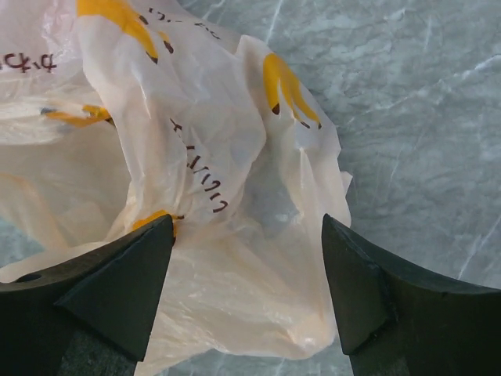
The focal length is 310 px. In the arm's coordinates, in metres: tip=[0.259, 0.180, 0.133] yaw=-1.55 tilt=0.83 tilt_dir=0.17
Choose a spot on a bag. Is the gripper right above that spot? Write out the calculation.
Bag: at (143, 113)
Spot straight below the gripper: (274, 199)
Gap right in the image ≈ -0.040 m
Gap up in the image ≈ 0.051 m
Image right, in the arm's axes = (cos(yaw), sin(yaw)) = (cos(-1.55), sin(-1.55)) = (0.021, -1.000)
Image up, in the arm's axes = (-sin(yaw), cos(yaw)) = (1.000, 0.021)
Move = gap right × image right + gap up × image up = -0.040 × (0.021, -1.000) + 0.051 × (1.000, 0.021) = (0.050, 0.041) m
New position = tip + move = (0.259, 0.180) + (0.050, 0.041) = (0.309, 0.221) m
Distance to move = √(0.050² + 0.041²) = 0.065 m
Lined up (within 0.02 m)? 0.065 ≥ 0.02, so no
